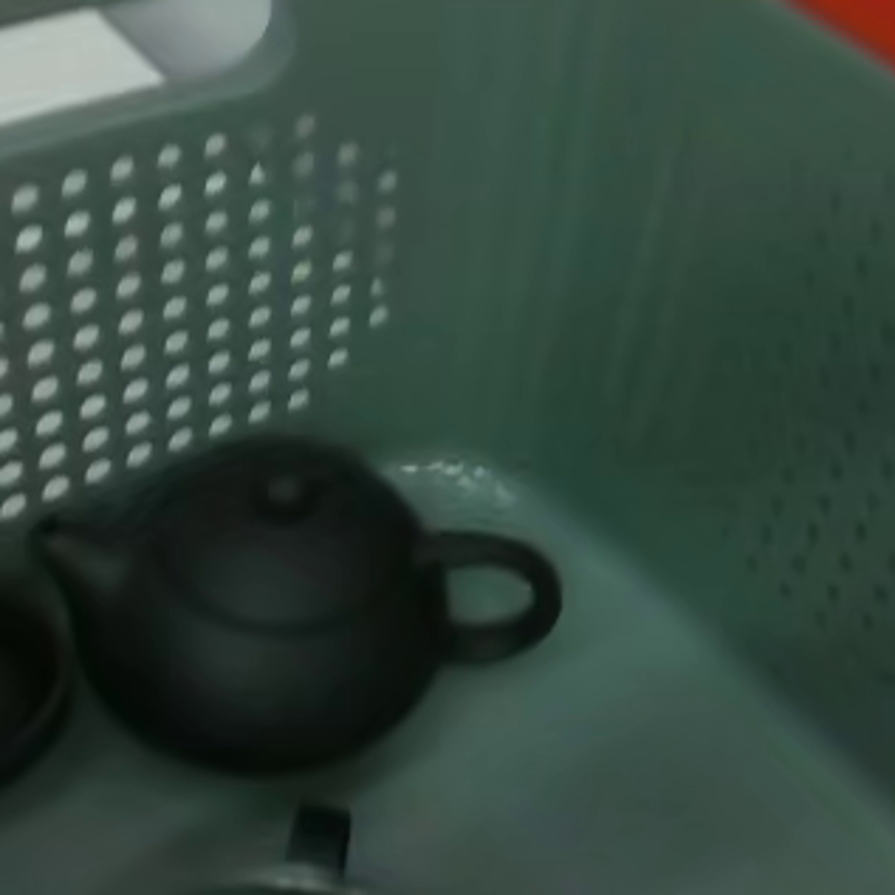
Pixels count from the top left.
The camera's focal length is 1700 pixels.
1. Teleop here, how wide is the dark teapot near <263, 622> so I can set the jaws (centimetres)? Roughly is fine. Use a full sentence.
A gripper closing on the dark teapot near <263, 622> needs an opening of about 8 cm.
2. How far does the dark teapot near <263, 622> lie from the point of view of this shot (centimetres)? Roughly is fine. Use a full sentence.
The camera is separated from the dark teapot near <263, 622> by 33 cm.
